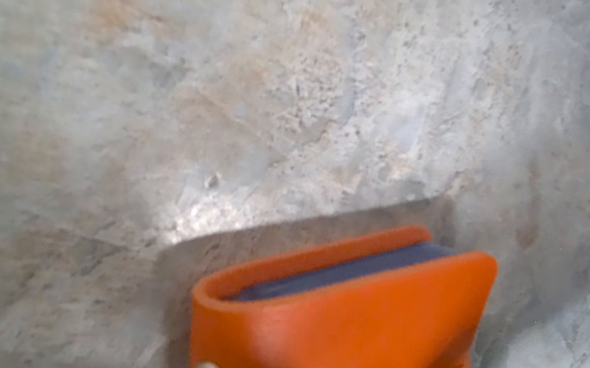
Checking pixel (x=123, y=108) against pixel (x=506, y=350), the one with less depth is pixel (x=123, y=108).
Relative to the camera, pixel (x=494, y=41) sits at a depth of 11.9 cm.
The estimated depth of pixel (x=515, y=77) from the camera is 12.8 cm.
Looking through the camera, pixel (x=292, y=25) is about 8.5 cm away.
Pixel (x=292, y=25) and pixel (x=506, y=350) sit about 13.7 cm from each other.
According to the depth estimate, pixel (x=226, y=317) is 7.9 cm from the camera.
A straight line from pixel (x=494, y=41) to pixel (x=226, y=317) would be 9.2 cm long.
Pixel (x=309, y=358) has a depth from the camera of 9.1 cm.
